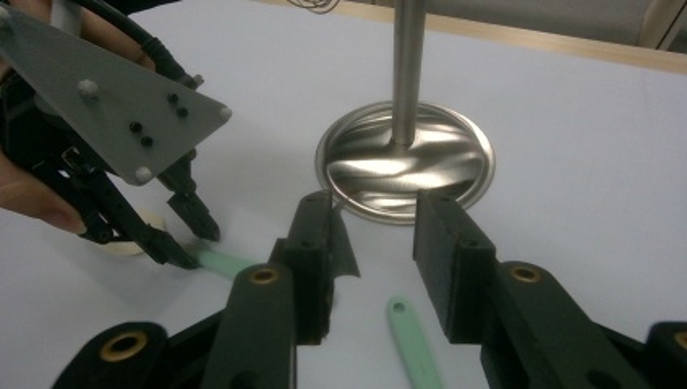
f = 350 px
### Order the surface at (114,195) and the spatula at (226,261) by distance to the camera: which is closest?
The surface at (114,195).

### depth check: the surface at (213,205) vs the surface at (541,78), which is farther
The surface at (541,78).

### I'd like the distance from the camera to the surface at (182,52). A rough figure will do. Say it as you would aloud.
Eighteen inches.

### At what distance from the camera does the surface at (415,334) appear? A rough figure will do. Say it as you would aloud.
Eight inches.

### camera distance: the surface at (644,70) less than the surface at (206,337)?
No.

